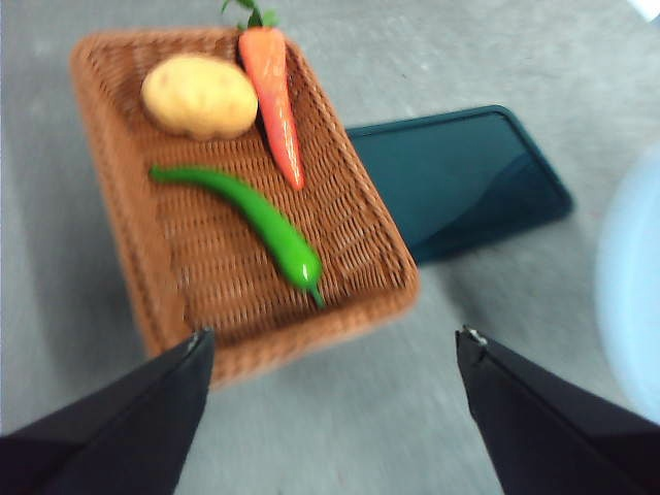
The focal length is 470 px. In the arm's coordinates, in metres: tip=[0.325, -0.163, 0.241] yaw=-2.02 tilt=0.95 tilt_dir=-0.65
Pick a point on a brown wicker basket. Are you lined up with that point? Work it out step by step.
Brown wicker basket: pixel (114, 217)
Spot straight below the gripper: (251, 461)
Offset right in the image ≈ -0.109 m
Offset up in the image ≈ 0.134 m
Image right, in the arm's axes = (cos(yaw), sin(yaw)) = (cos(-2.02), sin(-2.02)) = (-0.434, -0.901)
Image up, in the arm's axes = (-sin(yaw), cos(yaw)) = (0.901, -0.434)
Move = offset right · image right + offset up · image up = -0.109 · (-0.434, -0.901) + 0.134 · (0.901, -0.434) = (0.168, 0.040) m
Target = tip + move = (0.325, -0.163) + (0.168, 0.040) = (0.493, -0.123) m
Distance to move = √(0.168² + 0.040²) = 0.173 m
Lined up (within 0.02 m)? 0.173 ≥ 0.02, so no
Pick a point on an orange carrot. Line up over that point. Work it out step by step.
Orange carrot: pixel (275, 87)
Spot straight below the gripper: (251, 461)
Offset right in the image ≈ -0.014 m, ignoring height (the point only appears right of the landing spot because of the viewpoint)
Offset up in the image ≈ 0.290 m
Image right, in the arm's axes = (cos(yaw), sin(yaw)) = (cos(-2.02), sin(-2.02)) = (-0.434, -0.901)
Image up, in the arm's axes = (-sin(yaw), cos(yaw)) = (0.901, -0.434)
Move = offset right · image right + offset up · image up = -0.014 · (-0.434, -0.901) + 0.290 · (0.901, -0.434) = (0.267, -0.113) m
Target = tip + move = (0.325, -0.163) + (0.267, -0.113) = (0.592, -0.276) m
Distance to move = √(0.267² + (-0.113)²) = 0.290 m
Already lined up (within 0.02 m)? 0.290 ≥ 0.02, so no
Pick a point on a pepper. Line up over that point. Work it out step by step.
Pepper: pixel (259, 219)
Spot straight below the gripper: (251, 461)
Offset right in the image ≈ -0.015 m
Offset up in the image ≈ 0.167 m
Image right, in the arm's axes = (cos(yaw), sin(yaw)) = (cos(-2.02), sin(-2.02)) = (-0.434, -0.901)
Image up, in the arm's axes = (-sin(yaw), cos(yaw)) = (0.901, -0.434)
Move = offset right · image right + offset up · image up = -0.015 · (-0.434, -0.901) + 0.167 · (0.901, -0.434) = (0.157, -0.059) m
Target = tip + move = (0.325, -0.163) + (0.157, -0.059) = (0.482, -0.222) m
Distance to move = √(0.157² + (-0.059)²) = 0.168 m
Already lined up (within 0.02 m)? 0.168 ≥ 0.02, so no
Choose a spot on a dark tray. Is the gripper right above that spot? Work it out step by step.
Dark tray: pixel (454, 180)
Spot straight below the gripper: (251, 461)
Offset right in the image ≈ 0.186 m
Offset up in the image ≈ 0.276 m
Image right, in the arm's axes = (cos(yaw), sin(yaw)) = (cos(-2.02), sin(-2.02)) = (-0.434, -0.901)
Image up, in the arm's axes = (-sin(yaw), cos(yaw)) = (0.901, -0.434)
Move = offset right · image right + offset up · image up = 0.186 · (-0.434, -0.901) + 0.276 · (0.901, -0.434) = (0.168, -0.287) m
Target = tip + move = (0.325, -0.163) + (0.168, -0.287) = (0.493, -0.450) m
Distance to move = √(0.168² + (-0.287)²) = 0.333 m
Lined up (within 0.02 m)? 0.333 ≥ 0.02, so no
